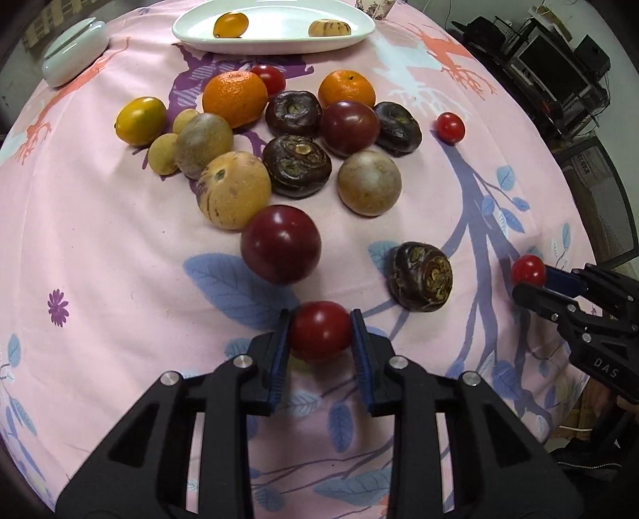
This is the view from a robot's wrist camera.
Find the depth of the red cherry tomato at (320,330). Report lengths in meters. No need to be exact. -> about 0.10 m
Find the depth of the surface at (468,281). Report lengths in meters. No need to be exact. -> about 0.15 m
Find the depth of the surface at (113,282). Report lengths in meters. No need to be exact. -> about 0.11 m
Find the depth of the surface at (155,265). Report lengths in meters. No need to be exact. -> about 0.12 m
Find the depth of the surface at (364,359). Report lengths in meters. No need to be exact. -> about 0.08 m
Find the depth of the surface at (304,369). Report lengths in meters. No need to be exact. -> about 0.11 m
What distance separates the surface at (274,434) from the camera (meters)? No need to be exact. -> about 0.10 m
